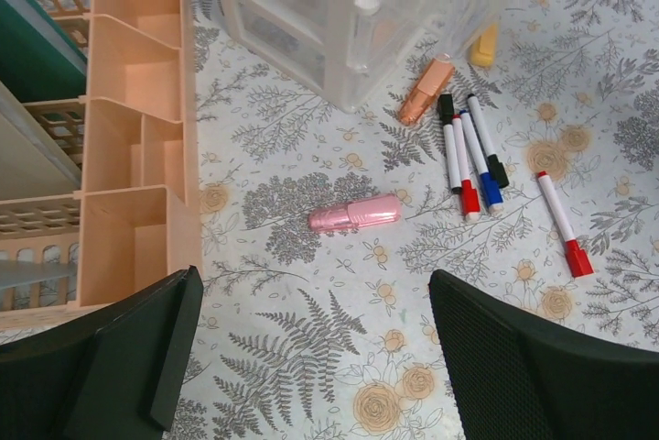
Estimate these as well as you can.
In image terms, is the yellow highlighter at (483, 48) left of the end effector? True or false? false
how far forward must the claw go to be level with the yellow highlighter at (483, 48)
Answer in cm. About 32.3 cm, forward only.
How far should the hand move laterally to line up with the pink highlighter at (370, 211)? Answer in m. 0.049 m to the right, roughly.
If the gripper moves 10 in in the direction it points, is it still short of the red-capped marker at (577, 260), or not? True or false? false
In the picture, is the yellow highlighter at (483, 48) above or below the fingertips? In the picture, the yellow highlighter at (483, 48) is above the fingertips.
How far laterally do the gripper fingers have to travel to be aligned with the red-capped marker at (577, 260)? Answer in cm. Something like 23.8 cm to the right.
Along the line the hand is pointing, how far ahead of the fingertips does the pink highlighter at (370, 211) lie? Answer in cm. Estimated 16.1 cm.
